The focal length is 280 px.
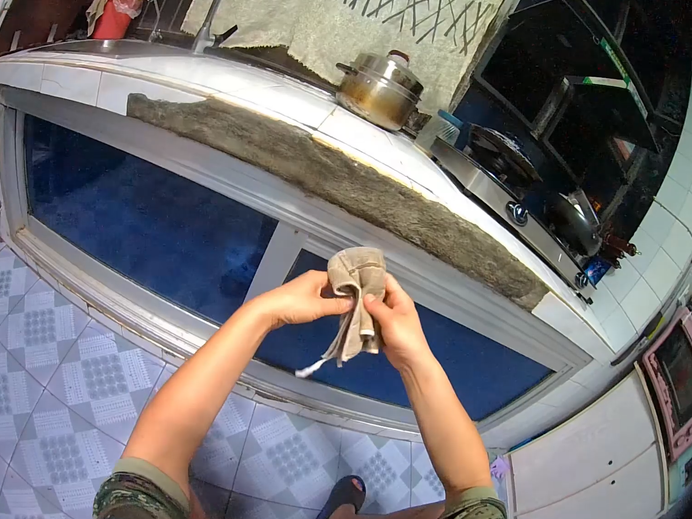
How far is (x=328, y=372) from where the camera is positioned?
0.725 m

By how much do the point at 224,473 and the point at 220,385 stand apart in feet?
1.821

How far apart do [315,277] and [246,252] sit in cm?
28.7

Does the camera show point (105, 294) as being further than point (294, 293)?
Yes

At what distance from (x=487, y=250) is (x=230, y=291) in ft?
1.835

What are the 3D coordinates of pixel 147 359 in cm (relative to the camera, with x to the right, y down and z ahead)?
(-58.7, 30.1, 65.0)

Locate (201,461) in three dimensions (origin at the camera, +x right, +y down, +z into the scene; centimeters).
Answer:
(-36.7, 54.0, 53.2)

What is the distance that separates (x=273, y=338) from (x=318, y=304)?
1.285 feet

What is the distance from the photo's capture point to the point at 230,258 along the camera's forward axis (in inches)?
23.39

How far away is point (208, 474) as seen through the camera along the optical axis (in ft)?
1.679

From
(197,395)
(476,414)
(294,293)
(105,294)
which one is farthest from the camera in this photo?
(476,414)

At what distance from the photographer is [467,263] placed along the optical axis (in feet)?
1.437

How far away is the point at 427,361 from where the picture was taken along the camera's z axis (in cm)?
32.6

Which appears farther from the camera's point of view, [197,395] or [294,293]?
[294,293]

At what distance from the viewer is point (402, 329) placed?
335 mm

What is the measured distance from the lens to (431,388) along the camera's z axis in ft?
1.047

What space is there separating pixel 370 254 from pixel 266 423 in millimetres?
673

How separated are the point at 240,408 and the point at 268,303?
61.5 centimetres

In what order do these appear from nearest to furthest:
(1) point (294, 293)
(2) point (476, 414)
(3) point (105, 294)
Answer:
1. (1) point (294, 293)
2. (3) point (105, 294)
3. (2) point (476, 414)

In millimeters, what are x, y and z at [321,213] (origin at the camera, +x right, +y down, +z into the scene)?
(-36, -69, 420)

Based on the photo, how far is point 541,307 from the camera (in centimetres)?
50.4

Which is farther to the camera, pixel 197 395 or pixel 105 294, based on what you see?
pixel 105 294

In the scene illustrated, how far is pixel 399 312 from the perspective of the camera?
344 millimetres
